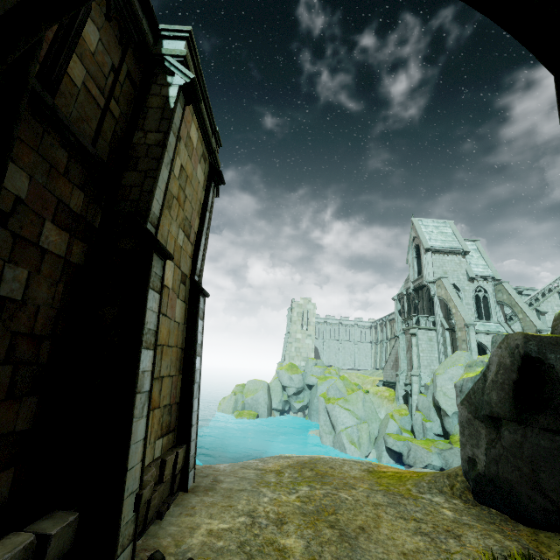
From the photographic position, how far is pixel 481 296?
1304 inches

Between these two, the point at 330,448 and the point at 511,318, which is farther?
the point at 511,318

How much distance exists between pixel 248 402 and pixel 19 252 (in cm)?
4621

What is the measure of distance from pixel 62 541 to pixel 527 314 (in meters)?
37.4

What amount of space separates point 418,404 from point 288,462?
2146cm

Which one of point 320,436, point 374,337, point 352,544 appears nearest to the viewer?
point 352,544

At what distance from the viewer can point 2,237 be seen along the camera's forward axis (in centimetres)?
398

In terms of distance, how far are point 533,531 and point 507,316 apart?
32.8m

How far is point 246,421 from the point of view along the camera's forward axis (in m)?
42.3

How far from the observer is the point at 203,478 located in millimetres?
8883

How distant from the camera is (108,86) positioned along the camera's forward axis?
6.34m

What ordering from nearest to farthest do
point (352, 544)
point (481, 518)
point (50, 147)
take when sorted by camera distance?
point (50, 147) < point (352, 544) < point (481, 518)

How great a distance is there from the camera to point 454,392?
24328 mm

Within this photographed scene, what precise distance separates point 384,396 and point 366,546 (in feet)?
100

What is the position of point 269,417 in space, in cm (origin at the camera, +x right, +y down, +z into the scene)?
(-177, 2230, 4531)

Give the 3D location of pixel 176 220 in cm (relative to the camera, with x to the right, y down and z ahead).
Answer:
(-300, -173, 810)

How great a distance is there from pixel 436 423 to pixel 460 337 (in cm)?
865

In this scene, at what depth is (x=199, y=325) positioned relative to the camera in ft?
30.2

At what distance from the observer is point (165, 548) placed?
544 cm

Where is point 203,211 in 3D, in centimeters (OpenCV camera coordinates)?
(-282, -253, 1030)

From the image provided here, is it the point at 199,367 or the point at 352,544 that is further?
the point at 199,367

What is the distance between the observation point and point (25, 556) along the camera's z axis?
3584mm
